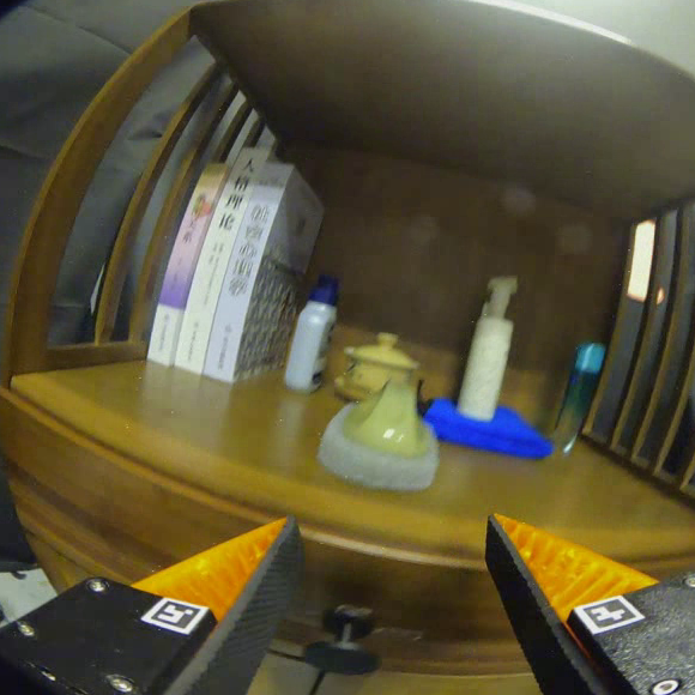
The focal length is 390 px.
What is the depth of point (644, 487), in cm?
29.8
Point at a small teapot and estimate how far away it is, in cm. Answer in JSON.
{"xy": [379, 363], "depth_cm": 39.2}
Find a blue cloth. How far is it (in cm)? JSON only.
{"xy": [502, 435], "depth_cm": 35.6}
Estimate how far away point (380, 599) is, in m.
0.156
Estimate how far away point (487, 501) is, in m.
0.230
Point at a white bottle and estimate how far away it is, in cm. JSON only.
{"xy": [315, 321], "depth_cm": 38.9}
